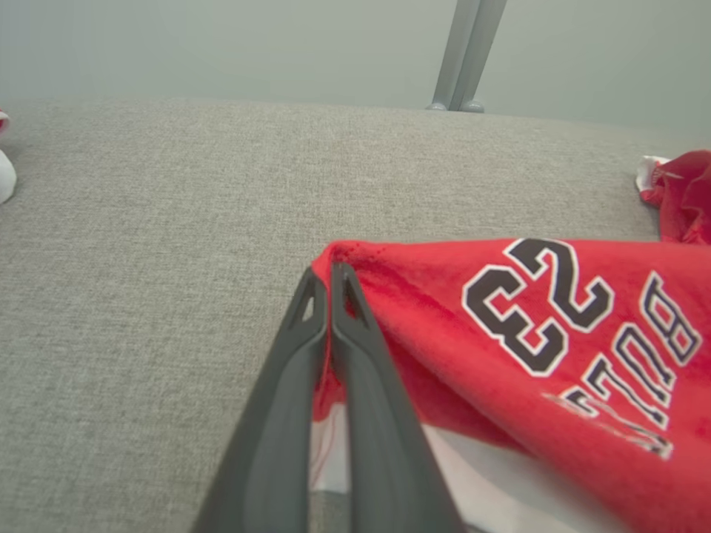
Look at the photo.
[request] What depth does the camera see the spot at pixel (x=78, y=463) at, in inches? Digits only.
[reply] 3.7
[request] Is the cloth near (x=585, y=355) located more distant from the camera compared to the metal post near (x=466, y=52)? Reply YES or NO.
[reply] NO
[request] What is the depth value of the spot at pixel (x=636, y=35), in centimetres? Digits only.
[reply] 53.4
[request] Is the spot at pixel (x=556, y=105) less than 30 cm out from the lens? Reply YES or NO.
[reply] NO
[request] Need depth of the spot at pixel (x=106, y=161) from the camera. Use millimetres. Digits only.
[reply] 187
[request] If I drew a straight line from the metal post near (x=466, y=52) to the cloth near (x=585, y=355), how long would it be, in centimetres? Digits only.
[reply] 55.6
